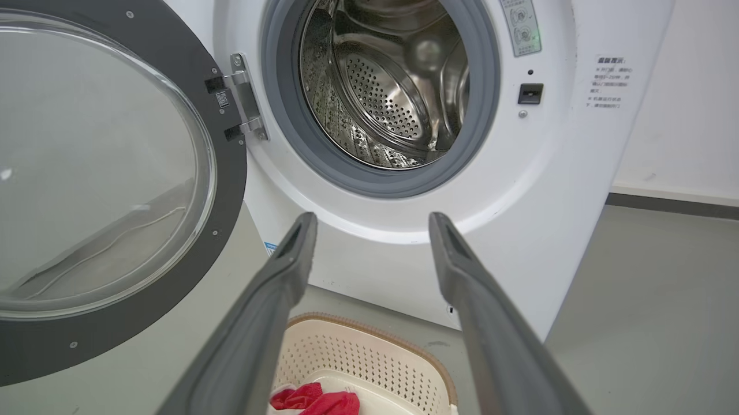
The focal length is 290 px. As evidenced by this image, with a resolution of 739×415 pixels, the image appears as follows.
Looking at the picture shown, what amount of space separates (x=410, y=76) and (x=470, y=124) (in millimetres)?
430

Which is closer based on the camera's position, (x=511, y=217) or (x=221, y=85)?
(x=511, y=217)

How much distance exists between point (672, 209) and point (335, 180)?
100.7 cm

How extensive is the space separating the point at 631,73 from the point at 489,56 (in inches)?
5.11

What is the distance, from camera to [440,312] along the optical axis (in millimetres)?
561

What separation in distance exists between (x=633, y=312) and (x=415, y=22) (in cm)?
79.4

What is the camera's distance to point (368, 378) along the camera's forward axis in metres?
0.52

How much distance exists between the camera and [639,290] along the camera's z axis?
62.3 cm

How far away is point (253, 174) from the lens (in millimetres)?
559

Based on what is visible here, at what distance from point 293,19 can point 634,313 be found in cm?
85.5

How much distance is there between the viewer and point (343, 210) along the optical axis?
1.746 feet

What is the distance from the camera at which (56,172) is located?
33.9cm

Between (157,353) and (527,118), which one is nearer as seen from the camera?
(527,118)

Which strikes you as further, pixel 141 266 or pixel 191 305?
pixel 191 305

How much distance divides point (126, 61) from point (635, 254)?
3.599 feet

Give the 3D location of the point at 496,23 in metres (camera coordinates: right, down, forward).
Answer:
(0.133, -0.185, 0.289)

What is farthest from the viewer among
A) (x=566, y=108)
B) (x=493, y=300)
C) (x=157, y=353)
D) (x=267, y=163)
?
(x=157, y=353)

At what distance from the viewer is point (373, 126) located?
0.82 meters

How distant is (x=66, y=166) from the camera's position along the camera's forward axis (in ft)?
1.13

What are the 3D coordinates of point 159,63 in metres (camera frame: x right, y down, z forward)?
(-0.273, -0.185, 0.369)

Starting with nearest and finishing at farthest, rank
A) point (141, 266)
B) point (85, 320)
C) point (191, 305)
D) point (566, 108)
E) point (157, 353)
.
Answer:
point (566, 108) → point (85, 320) → point (141, 266) → point (157, 353) → point (191, 305)

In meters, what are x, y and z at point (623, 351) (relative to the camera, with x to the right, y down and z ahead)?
(0.494, 0.285, 0.524)

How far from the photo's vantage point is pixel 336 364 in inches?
21.02
